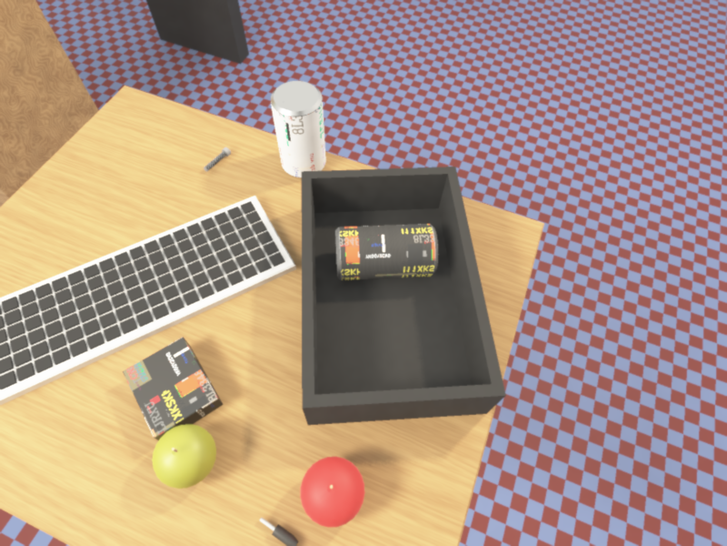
* **the box at 172,388 to the keyboard at 134,295 straight line:** 13.7 cm.
* **the plug at 281,533 vs the can at 386,251 closest:** The plug.
* **the can at 386,251 → the surface at 246,423 length:** 24.9 cm.
